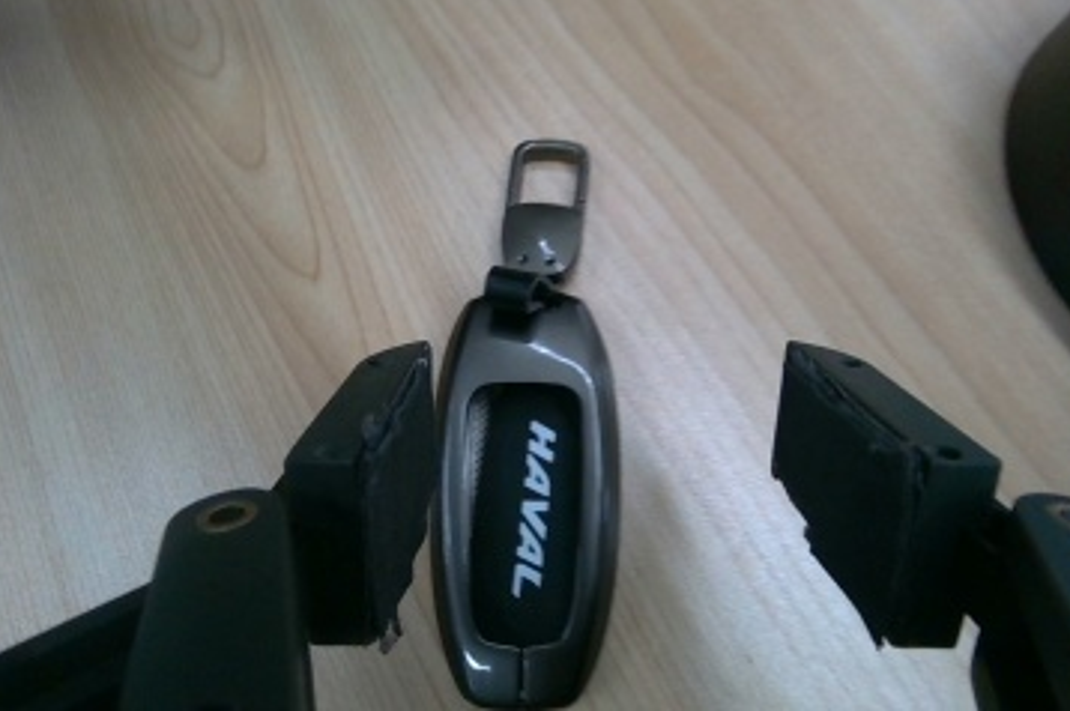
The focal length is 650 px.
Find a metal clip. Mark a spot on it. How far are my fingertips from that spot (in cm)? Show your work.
Where the fingertips would meet: at (603, 389), depth ≈ 11.2 cm
Metal clip: at (542, 231), depth ≈ 16.5 cm
Ahead = object depth - fingertip depth = 16.5 - 11.2 = 5.3 cm
Right of the fingertips ≈ -1.1 cm
Down from the fingertips ≈ -3.7 cm
Straight-line distance = sqrt(ahead^2 + right^2 + down^2) = sqrt(5.3^2 + (-1.1)^2 + (-3.7)^2) = 6.6 cm
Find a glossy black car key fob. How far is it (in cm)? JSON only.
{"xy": [527, 485], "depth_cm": 14.3}
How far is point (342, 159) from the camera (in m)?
0.182
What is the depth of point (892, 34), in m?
0.194
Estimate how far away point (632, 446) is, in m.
0.157
